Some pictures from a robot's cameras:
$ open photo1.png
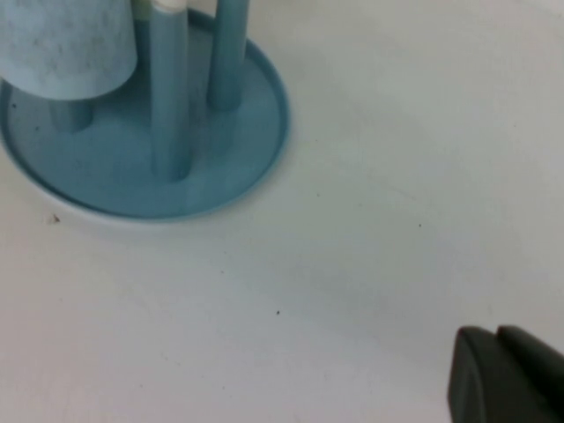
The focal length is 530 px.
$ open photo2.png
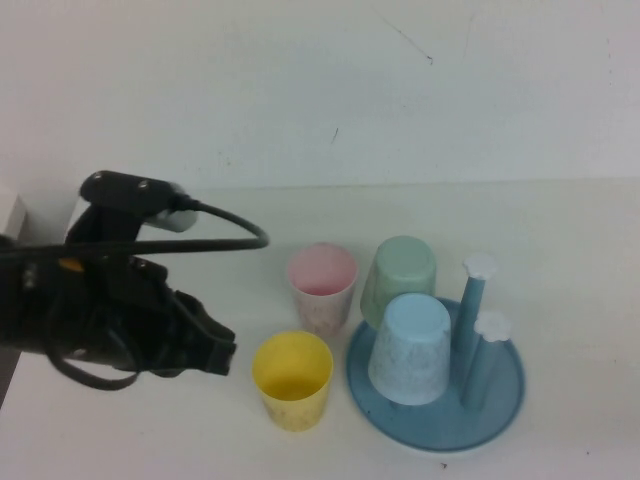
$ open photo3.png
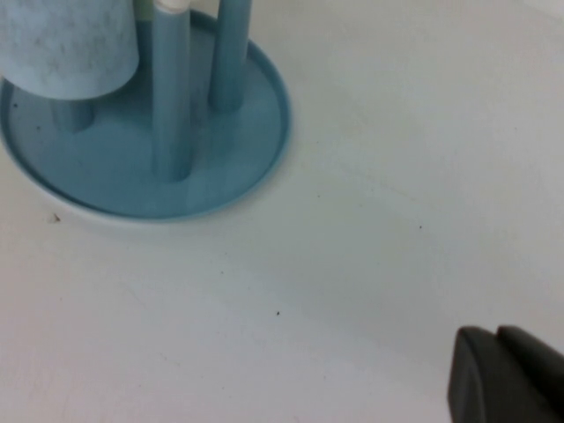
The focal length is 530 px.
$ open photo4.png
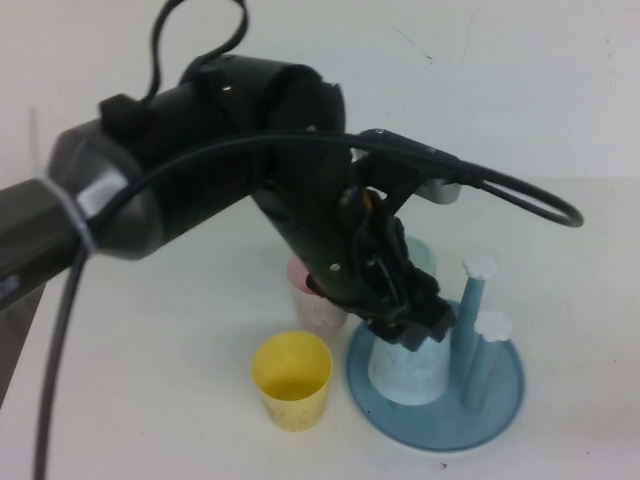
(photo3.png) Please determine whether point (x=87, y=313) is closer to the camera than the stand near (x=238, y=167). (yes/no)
Yes
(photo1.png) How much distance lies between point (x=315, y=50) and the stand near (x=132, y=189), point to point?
197 millimetres
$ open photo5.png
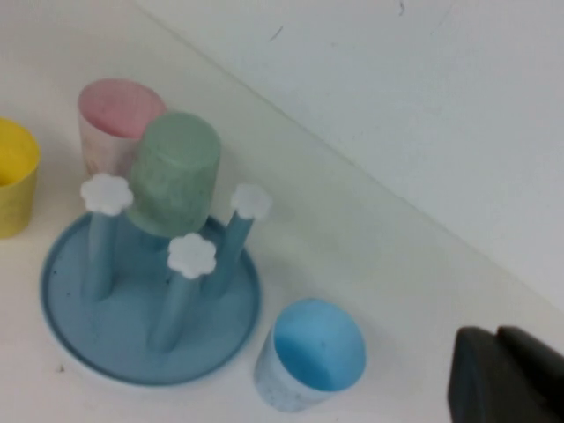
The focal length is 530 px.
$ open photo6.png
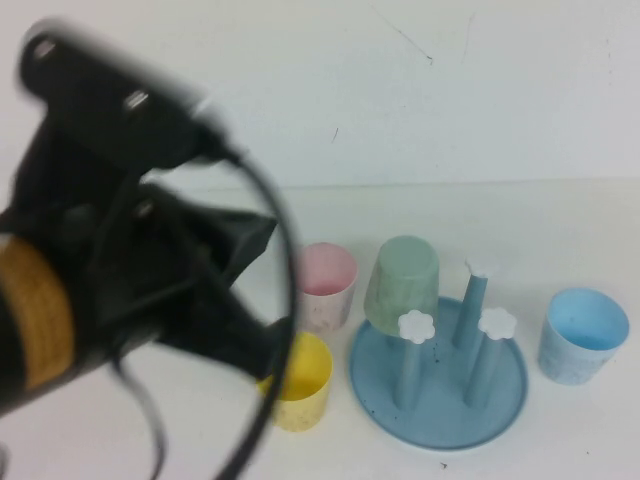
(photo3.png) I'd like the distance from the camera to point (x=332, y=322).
318 millimetres
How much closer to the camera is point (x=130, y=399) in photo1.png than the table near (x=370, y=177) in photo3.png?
104 millimetres
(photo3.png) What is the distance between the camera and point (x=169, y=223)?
328 millimetres
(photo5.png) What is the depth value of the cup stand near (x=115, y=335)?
442 millimetres
